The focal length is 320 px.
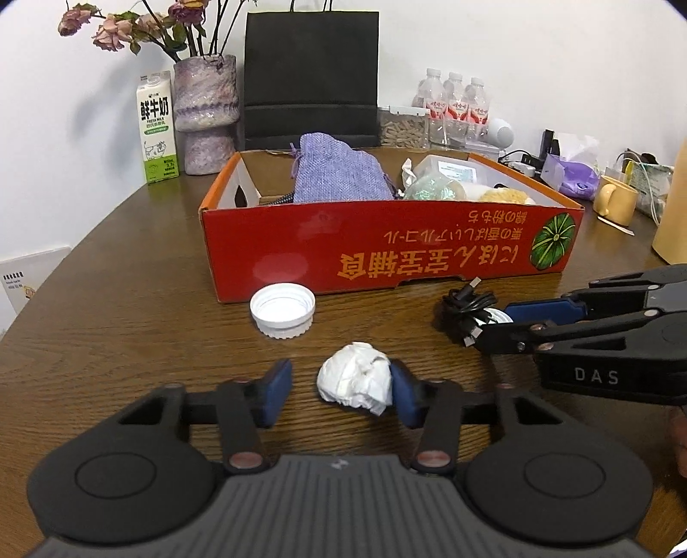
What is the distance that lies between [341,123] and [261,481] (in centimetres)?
62.1

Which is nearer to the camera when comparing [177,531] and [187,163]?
[177,531]

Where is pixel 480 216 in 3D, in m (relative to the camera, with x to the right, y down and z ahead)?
(0.102, -0.052, 0.216)

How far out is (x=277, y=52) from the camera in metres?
0.470

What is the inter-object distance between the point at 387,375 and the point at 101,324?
215 mm

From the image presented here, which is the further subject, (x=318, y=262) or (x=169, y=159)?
(x=169, y=159)

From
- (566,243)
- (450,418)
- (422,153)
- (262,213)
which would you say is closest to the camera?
(450,418)

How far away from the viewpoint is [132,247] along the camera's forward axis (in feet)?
1.008

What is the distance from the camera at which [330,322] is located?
0.692 feet

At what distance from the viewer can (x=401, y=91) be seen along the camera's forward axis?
2.097 ft

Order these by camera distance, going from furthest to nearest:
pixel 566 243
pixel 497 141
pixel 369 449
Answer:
1. pixel 497 141
2. pixel 566 243
3. pixel 369 449

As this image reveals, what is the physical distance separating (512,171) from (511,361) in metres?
0.268

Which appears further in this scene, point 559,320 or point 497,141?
point 497,141

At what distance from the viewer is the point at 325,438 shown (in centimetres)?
14.0

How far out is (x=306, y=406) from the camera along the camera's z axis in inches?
6.12

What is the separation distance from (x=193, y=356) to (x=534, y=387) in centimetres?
20.9

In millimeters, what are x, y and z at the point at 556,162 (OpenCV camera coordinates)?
(487, -283, 566)

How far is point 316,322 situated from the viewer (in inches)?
8.29

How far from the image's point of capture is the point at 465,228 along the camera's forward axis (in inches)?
8.62

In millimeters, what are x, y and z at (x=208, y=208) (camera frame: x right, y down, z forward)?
(-84, -50, 187)

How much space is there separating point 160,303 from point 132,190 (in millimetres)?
616

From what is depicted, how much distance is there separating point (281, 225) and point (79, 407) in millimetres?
173

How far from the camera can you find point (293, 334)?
19.6 centimetres
